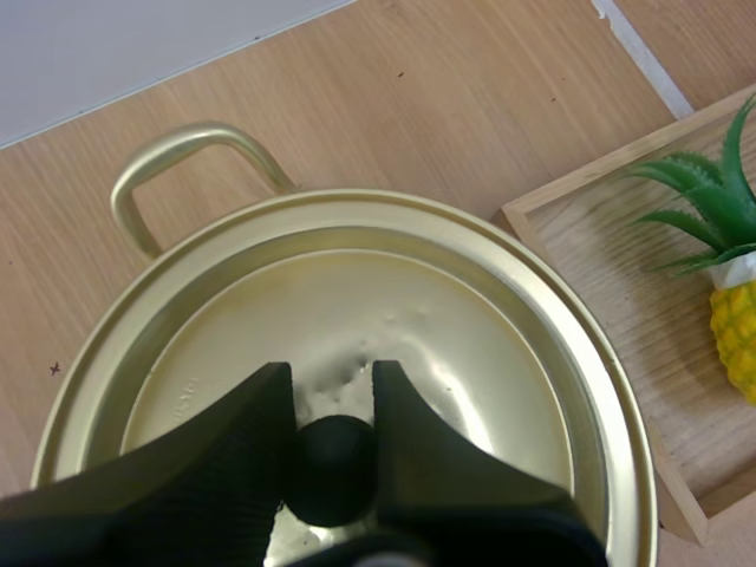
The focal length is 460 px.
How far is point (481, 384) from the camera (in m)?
0.144
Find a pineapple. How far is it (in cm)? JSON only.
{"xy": [715, 186], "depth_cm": 17.7}
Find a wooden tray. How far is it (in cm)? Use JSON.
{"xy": [575, 219], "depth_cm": 22.5}
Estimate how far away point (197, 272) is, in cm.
14.6
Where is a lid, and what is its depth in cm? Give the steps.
Location: (328, 282)
Edge pixels: (101, 322), (633, 398)
Size in the image = √((633 − 101)² + (398 − 322)²) = 537 px
Actual size ≈ 16.6 cm
Distance from the camera = focal length × actual size / size in the image = 460 × 16.6 / 537 = 14.2 cm
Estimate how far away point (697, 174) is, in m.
0.183
